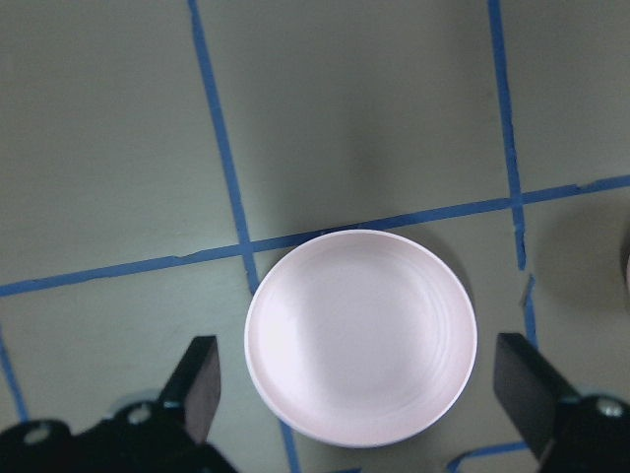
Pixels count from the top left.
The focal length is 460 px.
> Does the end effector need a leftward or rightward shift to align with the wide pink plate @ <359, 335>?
right
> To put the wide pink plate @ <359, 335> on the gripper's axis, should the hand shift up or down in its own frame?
down
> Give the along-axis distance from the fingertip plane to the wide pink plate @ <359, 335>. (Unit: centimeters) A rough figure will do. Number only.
24
